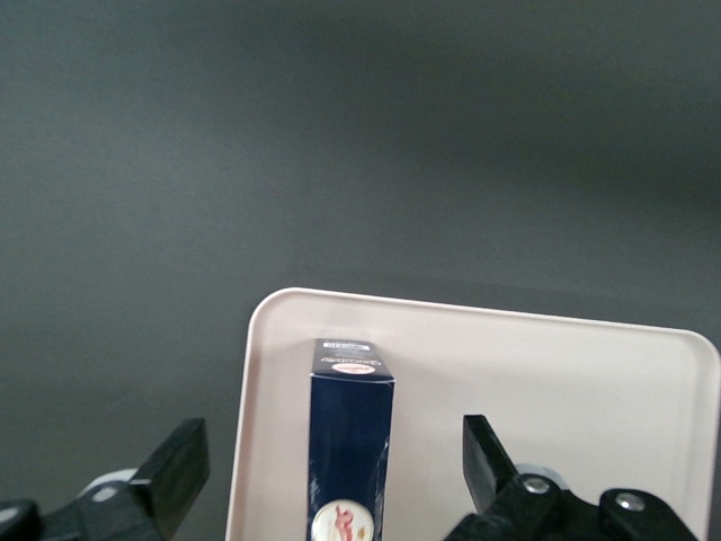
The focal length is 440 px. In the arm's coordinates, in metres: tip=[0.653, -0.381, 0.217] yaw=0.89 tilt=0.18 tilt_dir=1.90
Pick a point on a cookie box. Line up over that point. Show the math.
Cookie box: at (350, 440)
Where the gripper would land: (328, 377)
Error right in the picture ≈ 0.011 m
Error up in the picture ≈ -0.031 m
Picture right, in the arm's axes = (cos(yaw), sin(yaw)) = (cos(0.89), sin(0.89)) = (0.629, 0.777)
Picture up, in the arm's axes = (-sin(yaw), cos(yaw)) = (-0.777, 0.629)
Move = error right · picture right + error up · picture up = 0.011 · (0.629, 0.777) + (-0.031) · (-0.777, 0.629) = (0.031, -0.011) m
Target = tip + move = (0.653, -0.381) + (0.031, -0.011) = (0.684, -0.392) m
Length of the move = √(0.031² + (-0.011)²) = 0.033 m
Already lined up (within 0.02 m)? 0.033 ≥ 0.02, so no
